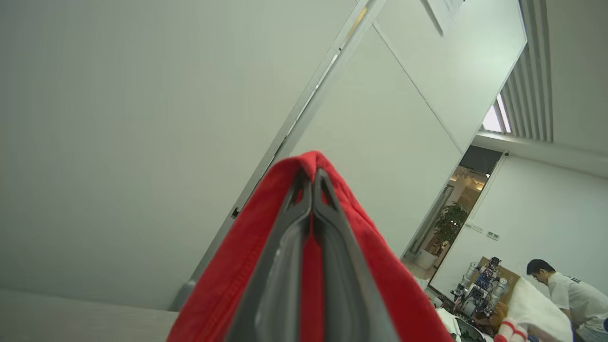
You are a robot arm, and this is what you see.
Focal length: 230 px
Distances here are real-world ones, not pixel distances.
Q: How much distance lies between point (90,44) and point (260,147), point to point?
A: 39.0 cm
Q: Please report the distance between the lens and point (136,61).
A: 41.4 cm
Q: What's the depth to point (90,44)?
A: 36.9 cm
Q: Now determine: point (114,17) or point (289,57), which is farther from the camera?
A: point (289,57)
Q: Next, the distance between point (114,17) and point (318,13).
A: 42.0 cm
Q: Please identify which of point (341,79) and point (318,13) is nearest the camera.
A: point (318,13)
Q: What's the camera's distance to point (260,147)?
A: 63.9 cm
